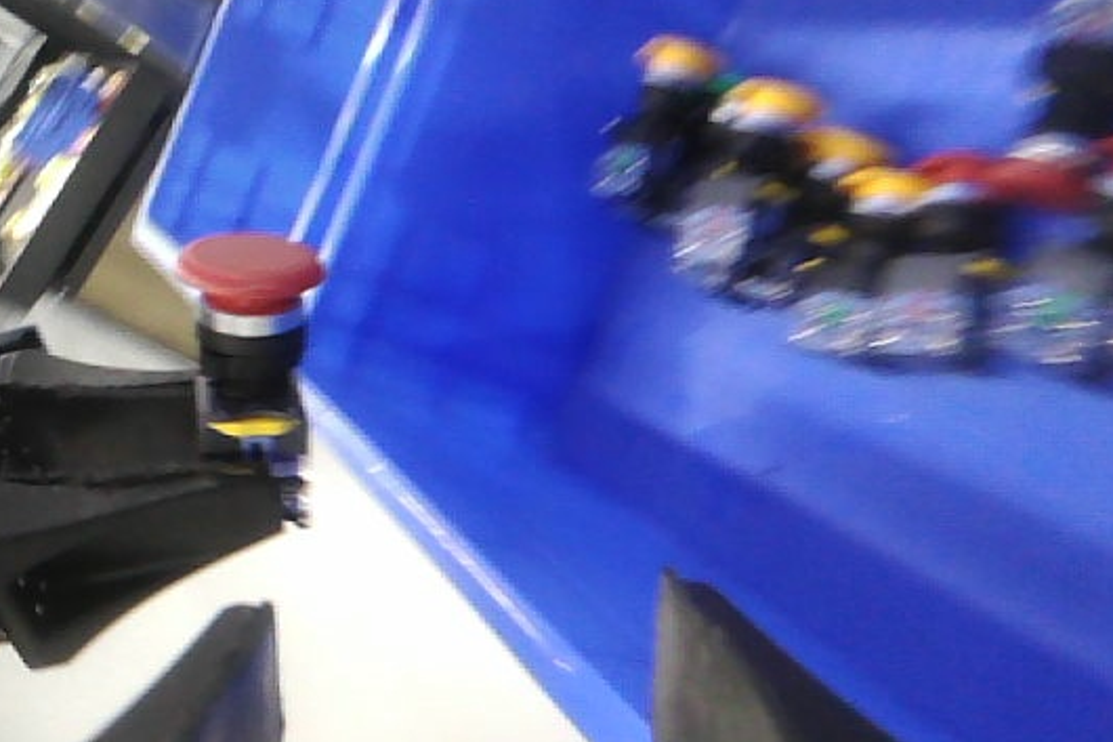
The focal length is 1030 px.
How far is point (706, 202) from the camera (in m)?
0.434
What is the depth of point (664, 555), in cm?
45.5
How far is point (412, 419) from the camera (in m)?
0.499
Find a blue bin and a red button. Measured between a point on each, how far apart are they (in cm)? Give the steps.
Blue bin: pixel (580, 425), depth ≈ 55.4 cm
Red button: pixel (248, 272), depth ≈ 25.8 cm
Offset in the image plane ≈ 13.1 cm
Depth offset = 55.4 - 25.8 = 29.6 cm
Total distance = sqrt(offset in the image plane^2 + depth offset^2) = sqrt(13.1^2 + 29.6^2) = 32.4 cm
